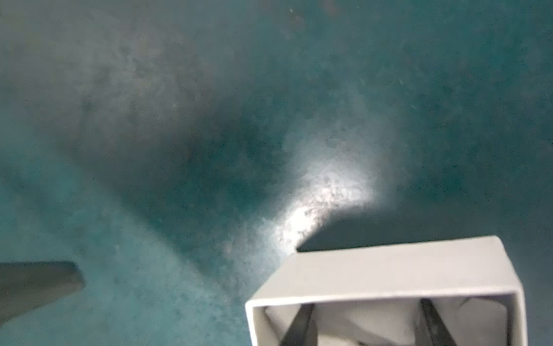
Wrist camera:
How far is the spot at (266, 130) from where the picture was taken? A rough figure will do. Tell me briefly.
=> About 12 cm from the camera.
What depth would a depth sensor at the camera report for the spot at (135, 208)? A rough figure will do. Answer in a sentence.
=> The camera is 16 cm from the spot at (135, 208).
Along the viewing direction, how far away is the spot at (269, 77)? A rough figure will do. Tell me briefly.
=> 12 cm from the camera.
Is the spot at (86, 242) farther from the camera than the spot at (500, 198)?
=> yep
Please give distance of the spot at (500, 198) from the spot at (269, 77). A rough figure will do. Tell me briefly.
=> 9 cm
